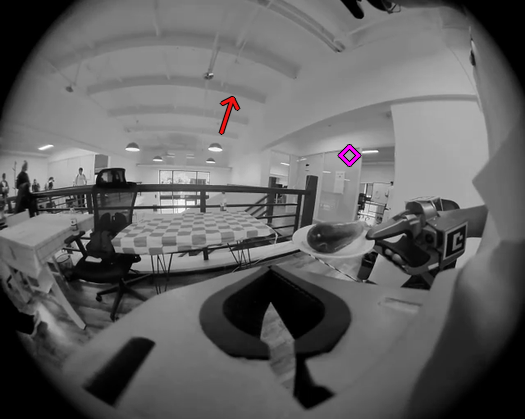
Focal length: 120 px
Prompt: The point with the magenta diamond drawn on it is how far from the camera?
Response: Approximately 324 centimetres.

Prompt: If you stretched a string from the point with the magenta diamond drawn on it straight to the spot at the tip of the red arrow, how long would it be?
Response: Approximately 409 centimetres.

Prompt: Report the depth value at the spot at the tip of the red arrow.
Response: Approximately 309 centimetres.

